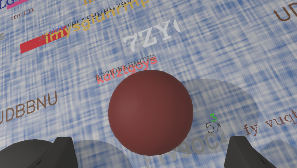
Query: Robot, is the ball @ (150, 112) under 2cm from your finger tips?
Result: no
